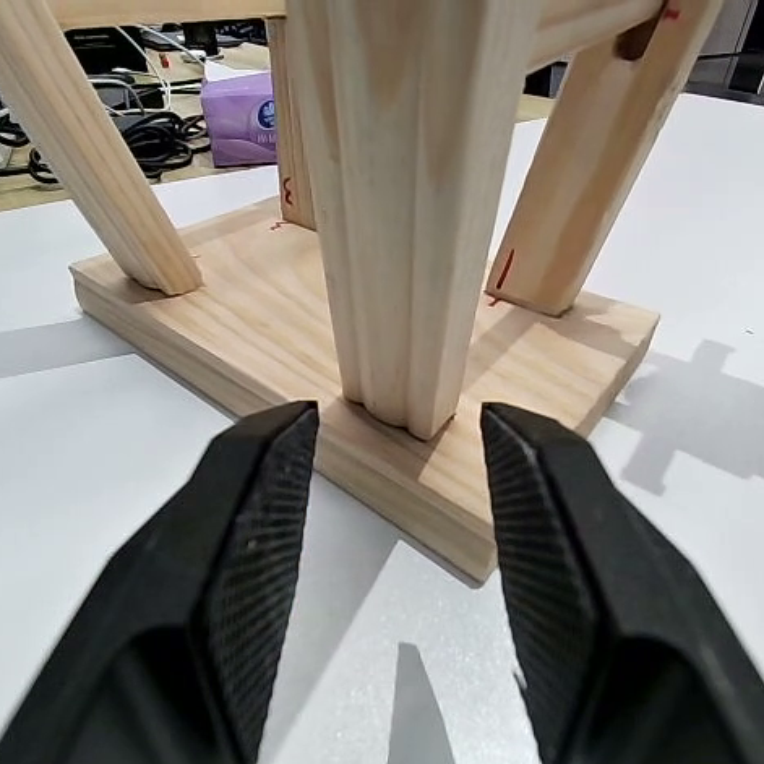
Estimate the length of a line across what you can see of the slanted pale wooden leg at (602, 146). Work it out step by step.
Actual size: about 3.8 cm
Endpoints: (549, 119), (641, 166)
Size in pixels = sqrt((641 - 549)^2 + (166 - 119)^2) = 103 px
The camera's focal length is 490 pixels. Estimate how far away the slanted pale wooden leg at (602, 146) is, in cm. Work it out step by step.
Depth = focal length * actual size / size in pixels = 490 * 3.8 / 103 = 18.1 cm
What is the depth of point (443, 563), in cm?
14.8
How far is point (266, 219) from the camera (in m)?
0.278
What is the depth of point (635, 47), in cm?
16.2
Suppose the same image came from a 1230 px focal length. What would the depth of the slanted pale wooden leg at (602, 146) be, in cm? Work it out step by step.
Depth = focal length * actual size / size in pixels = 1230 * 3.8 / 103 = 45.4 cm
